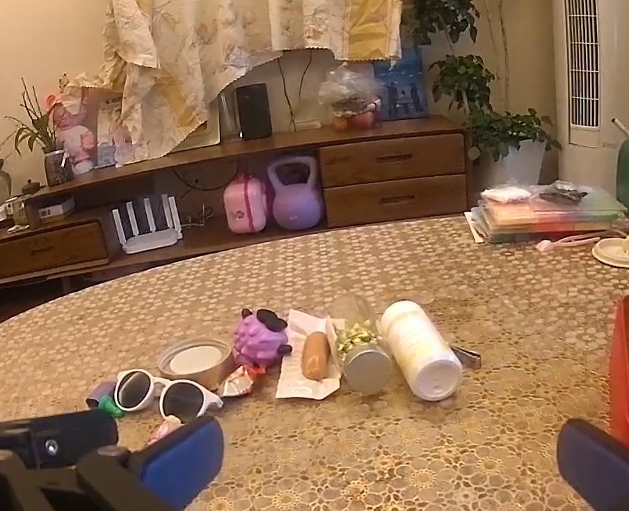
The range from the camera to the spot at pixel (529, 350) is 454 millimeters.
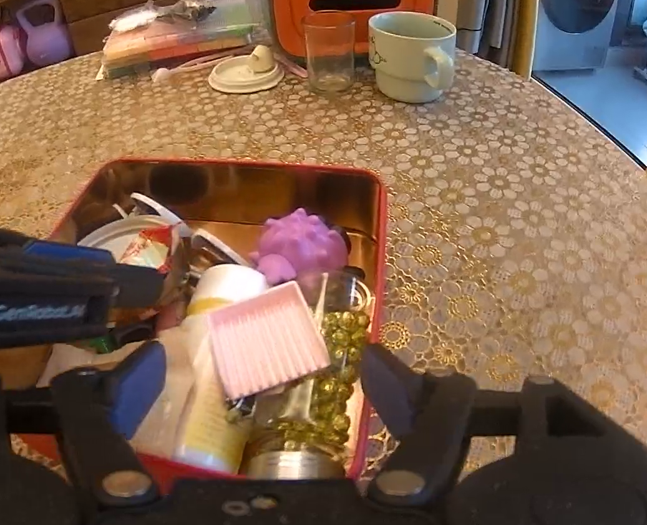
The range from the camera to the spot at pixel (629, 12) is 1643 millimeters.
